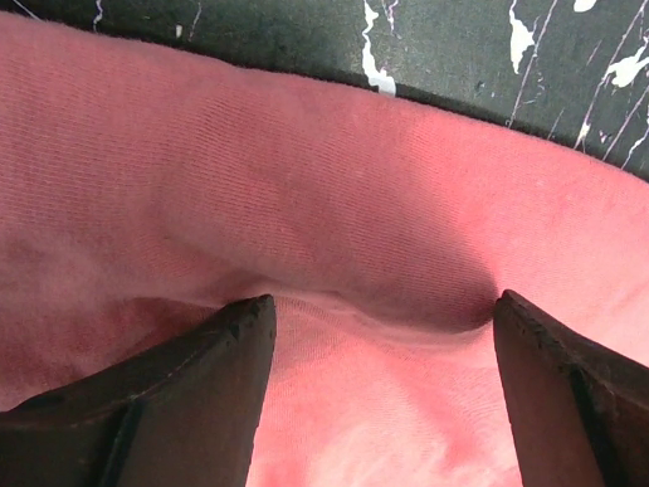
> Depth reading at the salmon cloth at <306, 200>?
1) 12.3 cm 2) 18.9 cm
1
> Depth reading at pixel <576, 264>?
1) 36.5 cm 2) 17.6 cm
2
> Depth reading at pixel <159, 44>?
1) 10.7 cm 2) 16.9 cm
1
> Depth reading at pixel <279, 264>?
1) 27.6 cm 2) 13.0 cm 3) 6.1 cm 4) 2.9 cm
2
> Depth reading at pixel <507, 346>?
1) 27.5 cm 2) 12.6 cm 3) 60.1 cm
2
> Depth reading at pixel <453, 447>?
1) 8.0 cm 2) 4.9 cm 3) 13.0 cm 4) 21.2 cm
4
